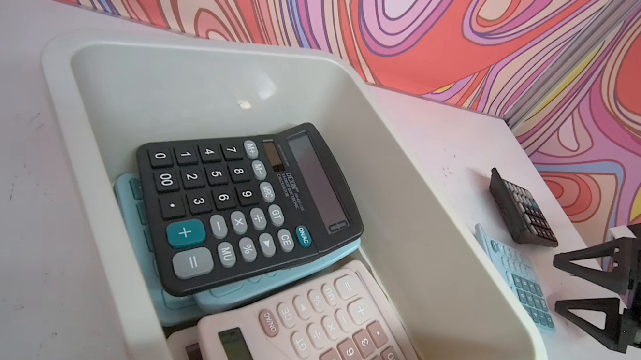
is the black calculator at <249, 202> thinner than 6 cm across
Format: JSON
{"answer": false}
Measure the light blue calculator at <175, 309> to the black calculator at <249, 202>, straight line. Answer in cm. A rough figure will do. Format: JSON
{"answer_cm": 8}
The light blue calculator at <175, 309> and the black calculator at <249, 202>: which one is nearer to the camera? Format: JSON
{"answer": "light blue calculator"}
